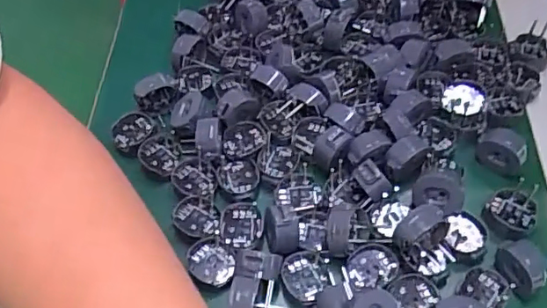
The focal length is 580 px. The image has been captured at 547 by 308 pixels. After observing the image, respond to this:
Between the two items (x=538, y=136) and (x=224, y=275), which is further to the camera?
(x=538, y=136)

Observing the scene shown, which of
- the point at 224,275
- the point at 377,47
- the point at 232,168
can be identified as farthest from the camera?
the point at 377,47

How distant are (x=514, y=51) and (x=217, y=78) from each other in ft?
0.69

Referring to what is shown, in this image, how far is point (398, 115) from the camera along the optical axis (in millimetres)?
358

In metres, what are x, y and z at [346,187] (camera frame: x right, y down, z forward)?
(0.044, 0.020, 0.349)

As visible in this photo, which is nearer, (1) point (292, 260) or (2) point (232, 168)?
(1) point (292, 260)

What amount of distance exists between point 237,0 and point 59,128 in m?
0.18

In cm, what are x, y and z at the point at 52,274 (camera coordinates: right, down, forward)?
(-10.0, 5.4, 26.2)

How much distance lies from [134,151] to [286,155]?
98 millimetres

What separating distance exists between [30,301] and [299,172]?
0.538 ft

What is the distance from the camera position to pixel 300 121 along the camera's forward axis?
0.37 meters

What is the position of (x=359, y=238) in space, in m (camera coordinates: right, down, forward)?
(0.049, 0.048, 0.329)

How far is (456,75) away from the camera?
15.42 inches

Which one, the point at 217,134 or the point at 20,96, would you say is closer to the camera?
the point at 20,96

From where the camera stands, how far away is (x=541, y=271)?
0.30 metres

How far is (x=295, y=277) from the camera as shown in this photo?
31.9 cm

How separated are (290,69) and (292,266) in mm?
140

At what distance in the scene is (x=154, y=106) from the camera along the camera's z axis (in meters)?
0.39

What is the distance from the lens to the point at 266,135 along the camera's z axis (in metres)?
0.37

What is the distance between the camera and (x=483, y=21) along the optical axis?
42.0cm

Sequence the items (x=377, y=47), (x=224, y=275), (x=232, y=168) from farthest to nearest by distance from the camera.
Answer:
(x=377, y=47), (x=232, y=168), (x=224, y=275)

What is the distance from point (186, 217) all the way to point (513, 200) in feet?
0.63

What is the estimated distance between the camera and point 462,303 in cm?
29.4
